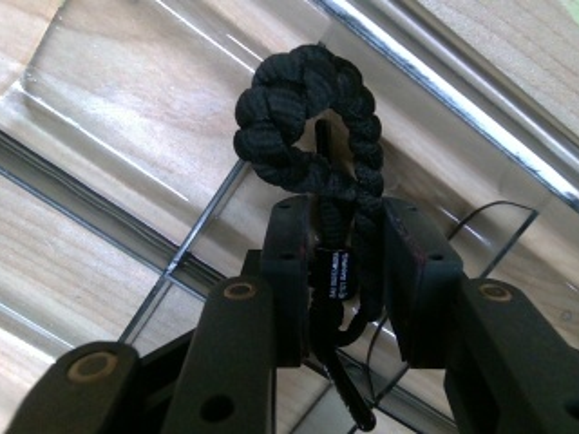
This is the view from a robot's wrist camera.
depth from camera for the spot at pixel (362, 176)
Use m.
0.084
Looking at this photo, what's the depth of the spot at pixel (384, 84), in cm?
10.1
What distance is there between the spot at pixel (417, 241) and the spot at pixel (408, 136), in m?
0.040
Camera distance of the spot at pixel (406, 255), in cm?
7.6
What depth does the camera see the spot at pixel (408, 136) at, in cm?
10.5
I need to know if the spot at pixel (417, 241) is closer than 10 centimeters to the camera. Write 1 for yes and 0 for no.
1
